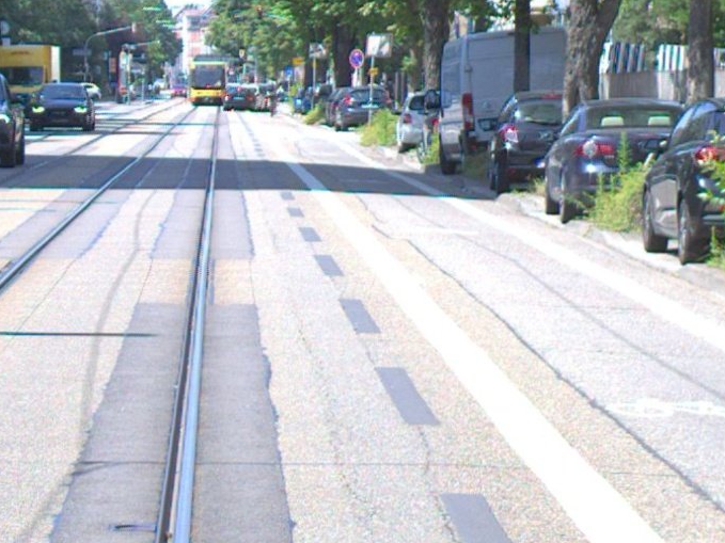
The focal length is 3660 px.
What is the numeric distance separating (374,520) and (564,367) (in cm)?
748

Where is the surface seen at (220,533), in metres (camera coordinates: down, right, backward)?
(0.88, -0.48, -12.39)

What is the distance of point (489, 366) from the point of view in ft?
65.1

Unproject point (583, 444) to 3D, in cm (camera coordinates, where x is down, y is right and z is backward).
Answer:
(74, 95, -1580)

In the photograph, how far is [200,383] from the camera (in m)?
18.3

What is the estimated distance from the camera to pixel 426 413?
1687 centimetres

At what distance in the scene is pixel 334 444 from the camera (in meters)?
15.5

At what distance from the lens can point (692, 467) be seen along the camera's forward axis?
49.2 ft

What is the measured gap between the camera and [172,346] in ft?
68.2

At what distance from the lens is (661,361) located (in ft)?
69.0

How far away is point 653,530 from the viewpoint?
12.7 metres

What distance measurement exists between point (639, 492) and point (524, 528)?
1483 millimetres

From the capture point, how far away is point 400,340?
847 inches

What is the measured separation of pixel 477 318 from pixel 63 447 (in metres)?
8.76

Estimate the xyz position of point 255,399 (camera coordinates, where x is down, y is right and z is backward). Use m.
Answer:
(0.61, -0.51, -17.52)
